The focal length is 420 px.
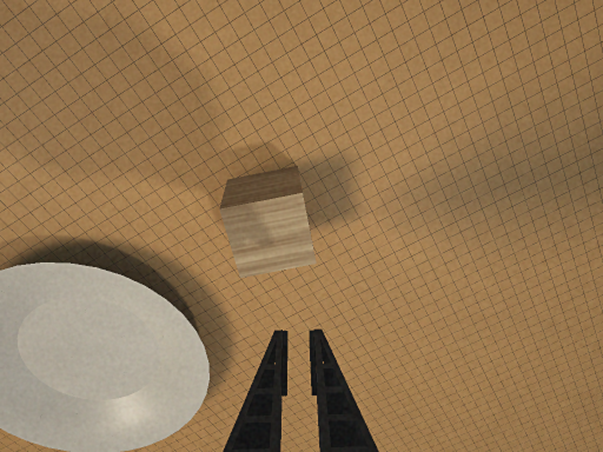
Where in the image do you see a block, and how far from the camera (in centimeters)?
(267, 221), 20.6 centimeters

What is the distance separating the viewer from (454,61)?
0.217 metres

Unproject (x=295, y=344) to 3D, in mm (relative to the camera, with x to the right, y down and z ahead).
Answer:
(-5, 85, 297)

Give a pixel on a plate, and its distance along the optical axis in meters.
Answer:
[94,360], 0.286 meters

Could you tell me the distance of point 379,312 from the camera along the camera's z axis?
0.289 metres

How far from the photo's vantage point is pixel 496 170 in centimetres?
24.6

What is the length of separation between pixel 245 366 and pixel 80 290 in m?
0.124

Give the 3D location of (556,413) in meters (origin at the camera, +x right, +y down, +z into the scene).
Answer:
(0.215, 0.158, 0.350)

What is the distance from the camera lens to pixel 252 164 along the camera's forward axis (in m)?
0.235

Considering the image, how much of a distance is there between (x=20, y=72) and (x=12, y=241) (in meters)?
0.100

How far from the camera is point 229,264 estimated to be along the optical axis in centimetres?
26.3

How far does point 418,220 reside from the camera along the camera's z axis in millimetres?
258

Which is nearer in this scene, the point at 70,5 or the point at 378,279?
the point at 70,5

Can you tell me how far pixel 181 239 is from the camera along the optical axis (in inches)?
9.98

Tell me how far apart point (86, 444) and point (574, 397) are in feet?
1.257

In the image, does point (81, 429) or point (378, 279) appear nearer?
point (378, 279)

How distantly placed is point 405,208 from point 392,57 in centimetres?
8.8

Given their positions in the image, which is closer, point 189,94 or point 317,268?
point 189,94

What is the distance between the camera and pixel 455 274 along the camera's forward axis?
279 millimetres
